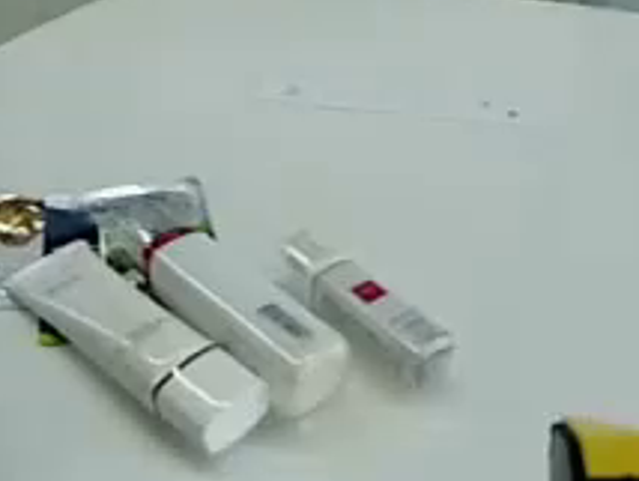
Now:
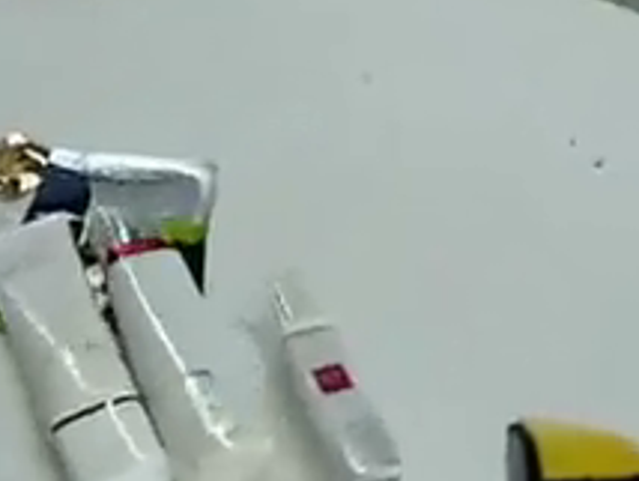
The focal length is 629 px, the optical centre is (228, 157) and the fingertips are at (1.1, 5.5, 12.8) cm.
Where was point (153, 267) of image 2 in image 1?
[189, 249]
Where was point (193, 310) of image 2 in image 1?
[233, 275]
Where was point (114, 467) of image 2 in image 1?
[209, 414]
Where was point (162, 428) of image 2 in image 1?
[252, 363]
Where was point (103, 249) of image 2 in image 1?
[135, 251]
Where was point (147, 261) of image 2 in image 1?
[181, 246]
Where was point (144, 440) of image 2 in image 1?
[229, 384]
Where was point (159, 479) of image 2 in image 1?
[260, 408]
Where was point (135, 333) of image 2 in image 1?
[193, 303]
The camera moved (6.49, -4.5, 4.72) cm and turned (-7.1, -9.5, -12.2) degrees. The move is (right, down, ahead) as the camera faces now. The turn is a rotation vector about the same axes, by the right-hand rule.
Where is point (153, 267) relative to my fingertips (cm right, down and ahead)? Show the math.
Same point in image 1: (189, 249)
Lens distortion: small
Without the rotation = (189, 249) rotated by (7.1, 9.5, 12.2) degrees = (283, 172)
Disparity in x = 283 - 153 = 130 px
Pixels from centre = 283 - 228 = 55 px
Depth = (focal length * move right - pixels from centre * move ahead) / disparity = (629 * 6.49 - 55 * 4.72) / 130 = (4082.21 - 259.6) / 130 = 3822.61 / 130 = 29.4 cm
Right of the camera = (x - centre x) * depth / focal length = (153 - 228) * 29.4 / 629 = -3.5 cm
Down from the camera = (y - centre y) * depth / focal length = (267 - 157) * 29.4 / 629 = 5.1 cm
Offset = (right, down, depth) - fingertips = (-3.5, 5.1, 29.4) - (1.1, 5.5, 12.8) = (-4.6, -0.4, 16.6) cm
Between the fingers? no
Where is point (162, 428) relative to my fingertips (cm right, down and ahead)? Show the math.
Same point in image 1: (252, 363)
Lens distortion: noticeable, but triangulation still works here
Without the rotation = (252, 363) rotated by (7.1, 9.5, 12.2) degrees = (319, 294)
Disparity in x = 319 - 162 = 157 px
Pixels from centre = 319 - 228 = 91 px
Depth = (focal length * move right - pixels from centre * move ahead) / disparity = (629 * 6.49 - 91 * 4.72) / 157 = (4082.21 - 429.52) / 157 = 3652.69 / 157 = 23.3 cm
Right of the camera ~ -2.6 cm
Down from the camera ~ 10.7 cm
Offset = (right, down, depth) - fingertips = (-2.6, 10.7, 23.3) - (1.1, 5.5, 12.8) = (-3.7, 5.2, 10.5) cm
Between the fingers? no
